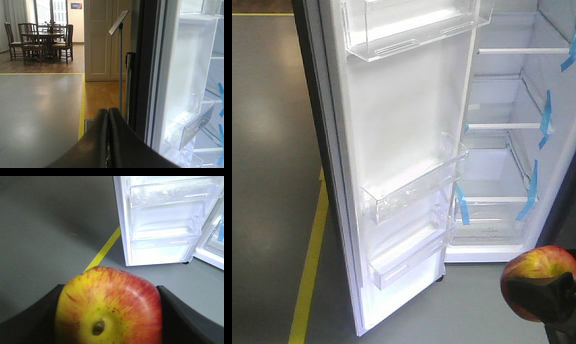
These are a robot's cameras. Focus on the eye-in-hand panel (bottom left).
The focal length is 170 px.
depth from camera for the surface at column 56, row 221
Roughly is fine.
It's about 5 ft away.
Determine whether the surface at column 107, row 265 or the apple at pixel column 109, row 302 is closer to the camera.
The apple at pixel column 109, row 302 is nearer the lens.
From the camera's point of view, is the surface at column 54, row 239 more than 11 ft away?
No.
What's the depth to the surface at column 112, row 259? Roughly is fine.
About 4 ft from the camera.
